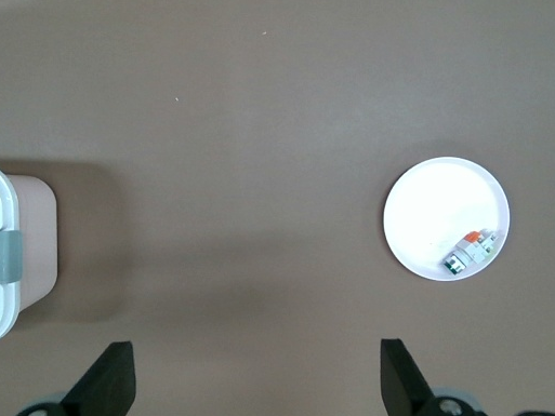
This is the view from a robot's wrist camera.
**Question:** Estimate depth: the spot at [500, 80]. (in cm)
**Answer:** 60.6 centimeters

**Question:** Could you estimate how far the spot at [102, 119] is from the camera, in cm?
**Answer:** 65.4 centimeters

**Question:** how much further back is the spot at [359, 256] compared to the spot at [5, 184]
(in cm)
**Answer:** 12.5 centimeters

